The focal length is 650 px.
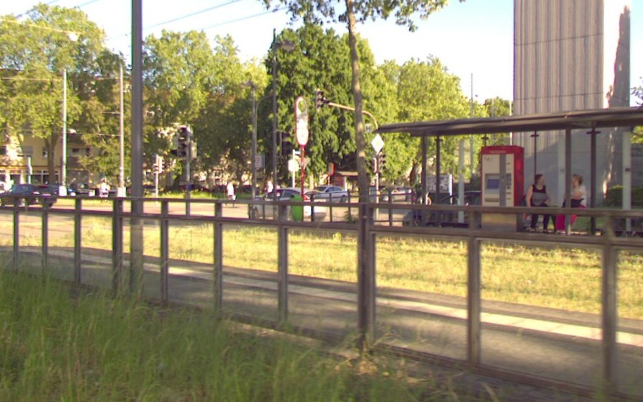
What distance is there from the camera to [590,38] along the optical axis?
33.9 m

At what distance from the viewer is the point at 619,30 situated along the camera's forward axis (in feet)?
117

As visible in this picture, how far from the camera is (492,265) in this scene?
37.0 feet

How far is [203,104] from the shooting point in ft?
222

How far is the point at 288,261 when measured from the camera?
11.9 metres

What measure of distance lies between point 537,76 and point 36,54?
56416 mm

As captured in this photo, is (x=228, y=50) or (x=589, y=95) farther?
(x=228, y=50)

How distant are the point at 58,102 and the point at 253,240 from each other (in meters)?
61.0

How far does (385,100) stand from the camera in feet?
224

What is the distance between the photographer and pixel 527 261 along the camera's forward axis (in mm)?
11698

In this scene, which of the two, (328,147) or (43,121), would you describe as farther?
(43,121)

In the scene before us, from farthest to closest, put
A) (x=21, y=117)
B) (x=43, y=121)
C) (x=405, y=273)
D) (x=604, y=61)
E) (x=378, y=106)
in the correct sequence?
1. (x=21, y=117)
2. (x=43, y=121)
3. (x=378, y=106)
4. (x=604, y=61)
5. (x=405, y=273)

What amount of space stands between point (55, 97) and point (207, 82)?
21.6 meters

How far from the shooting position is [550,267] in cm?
1108

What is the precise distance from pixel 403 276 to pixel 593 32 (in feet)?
95.1

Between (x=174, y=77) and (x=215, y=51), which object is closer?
(x=174, y=77)

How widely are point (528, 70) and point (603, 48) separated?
13.5ft

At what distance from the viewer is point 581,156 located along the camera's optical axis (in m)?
34.4

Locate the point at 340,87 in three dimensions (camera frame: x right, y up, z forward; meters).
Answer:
(1.80, 10.44, 61.12)

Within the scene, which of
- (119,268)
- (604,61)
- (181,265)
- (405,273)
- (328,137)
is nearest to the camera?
(119,268)

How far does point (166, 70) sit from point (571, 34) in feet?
157

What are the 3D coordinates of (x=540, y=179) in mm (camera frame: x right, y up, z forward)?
(4945, 470, 14561)

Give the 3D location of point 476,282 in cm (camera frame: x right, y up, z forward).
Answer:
(218, -110, 917)
